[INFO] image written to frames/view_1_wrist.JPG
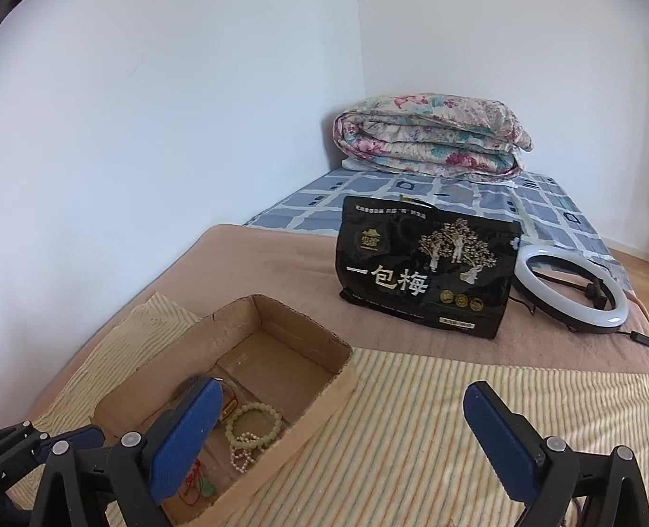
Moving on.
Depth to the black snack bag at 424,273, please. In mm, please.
354 mm

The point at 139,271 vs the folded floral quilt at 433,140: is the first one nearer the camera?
Yes

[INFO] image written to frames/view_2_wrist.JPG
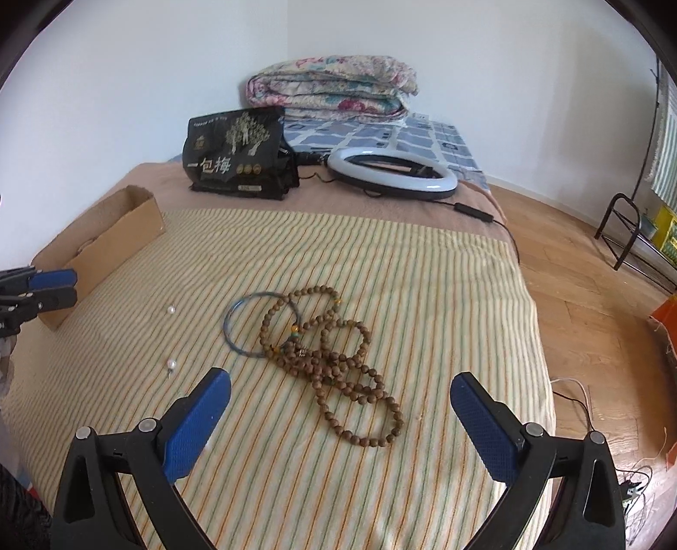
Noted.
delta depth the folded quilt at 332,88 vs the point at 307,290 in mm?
673 mm

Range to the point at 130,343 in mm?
202 mm

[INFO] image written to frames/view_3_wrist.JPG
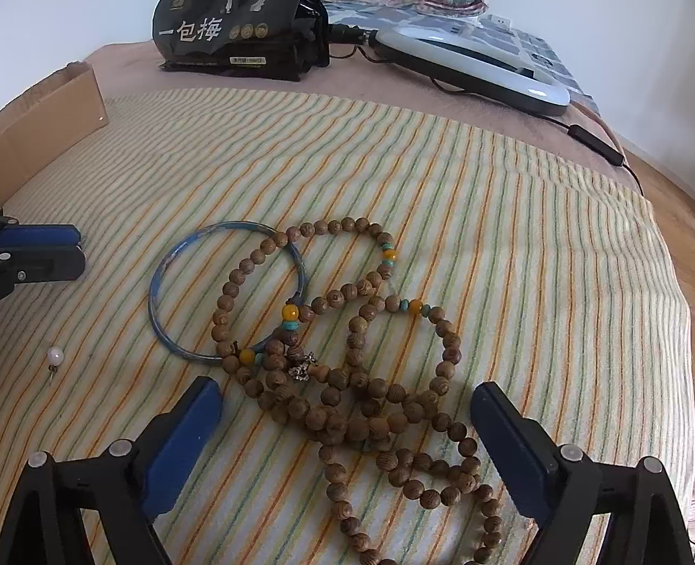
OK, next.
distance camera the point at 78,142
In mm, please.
215 mm

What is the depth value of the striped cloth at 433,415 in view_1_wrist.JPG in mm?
248 mm

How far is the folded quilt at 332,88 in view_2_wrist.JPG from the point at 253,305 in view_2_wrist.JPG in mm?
1070 mm

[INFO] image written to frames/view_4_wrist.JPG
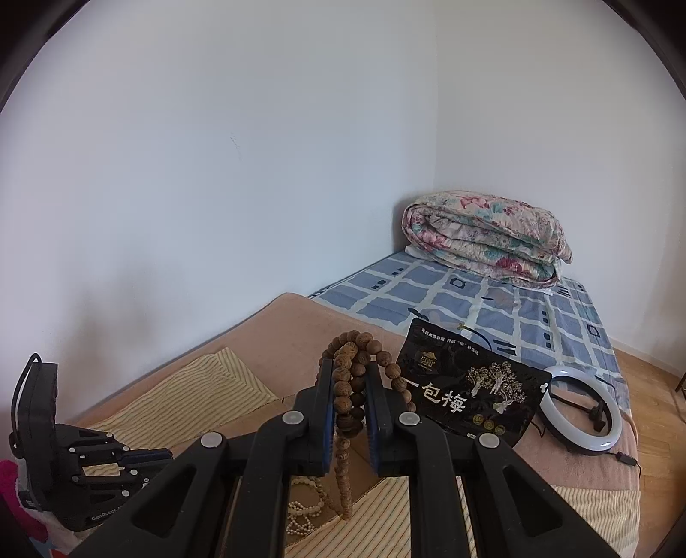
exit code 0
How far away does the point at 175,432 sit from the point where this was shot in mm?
316 mm

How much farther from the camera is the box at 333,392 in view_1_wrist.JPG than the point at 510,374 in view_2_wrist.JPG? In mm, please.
56 mm

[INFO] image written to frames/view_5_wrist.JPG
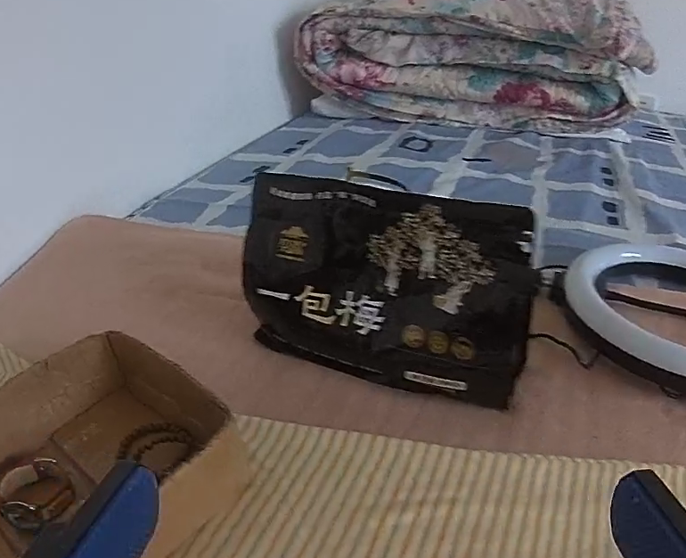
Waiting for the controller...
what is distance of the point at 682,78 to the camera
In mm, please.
1236 mm

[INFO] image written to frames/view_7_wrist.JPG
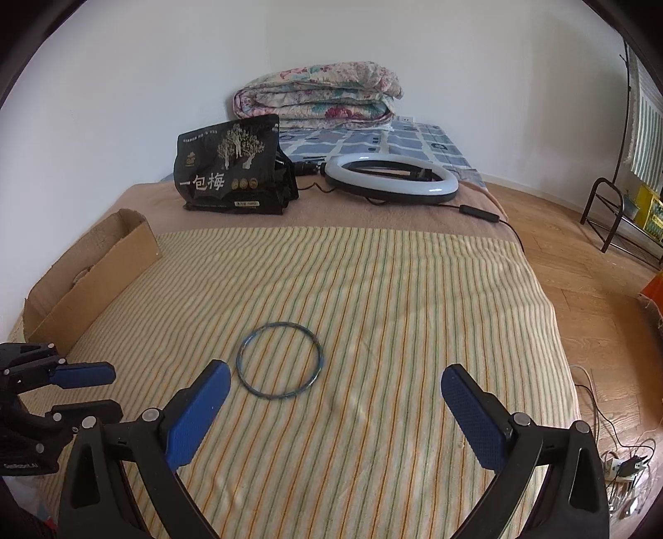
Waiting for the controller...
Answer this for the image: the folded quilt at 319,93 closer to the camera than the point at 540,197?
Yes

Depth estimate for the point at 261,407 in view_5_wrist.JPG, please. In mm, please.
416 mm

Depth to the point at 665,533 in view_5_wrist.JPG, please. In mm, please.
74 mm

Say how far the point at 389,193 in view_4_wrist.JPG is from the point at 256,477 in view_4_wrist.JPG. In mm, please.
1099 mm

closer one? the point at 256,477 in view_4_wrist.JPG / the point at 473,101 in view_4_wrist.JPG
The point at 256,477 in view_4_wrist.JPG

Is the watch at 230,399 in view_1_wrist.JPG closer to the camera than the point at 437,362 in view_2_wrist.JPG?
No

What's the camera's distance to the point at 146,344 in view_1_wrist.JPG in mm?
367 mm

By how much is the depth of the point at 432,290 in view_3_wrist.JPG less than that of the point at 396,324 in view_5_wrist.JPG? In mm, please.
273 mm

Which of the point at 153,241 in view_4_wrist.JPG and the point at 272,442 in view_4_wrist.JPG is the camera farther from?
The point at 153,241 in view_4_wrist.JPG

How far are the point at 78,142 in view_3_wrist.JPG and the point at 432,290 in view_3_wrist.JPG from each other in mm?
330 mm

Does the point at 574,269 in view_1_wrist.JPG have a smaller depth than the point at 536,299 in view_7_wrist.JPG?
No

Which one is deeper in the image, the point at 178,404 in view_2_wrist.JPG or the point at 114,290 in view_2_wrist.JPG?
The point at 114,290 in view_2_wrist.JPG

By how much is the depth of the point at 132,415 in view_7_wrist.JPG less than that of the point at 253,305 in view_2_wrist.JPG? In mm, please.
93 mm

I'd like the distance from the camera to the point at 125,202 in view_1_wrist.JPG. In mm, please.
460 mm

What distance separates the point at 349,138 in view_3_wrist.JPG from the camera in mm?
200 mm

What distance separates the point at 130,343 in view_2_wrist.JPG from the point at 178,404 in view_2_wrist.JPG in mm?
203 mm

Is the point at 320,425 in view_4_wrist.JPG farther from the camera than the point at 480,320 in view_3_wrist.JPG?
No

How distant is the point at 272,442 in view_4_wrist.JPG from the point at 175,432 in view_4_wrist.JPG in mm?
393 mm

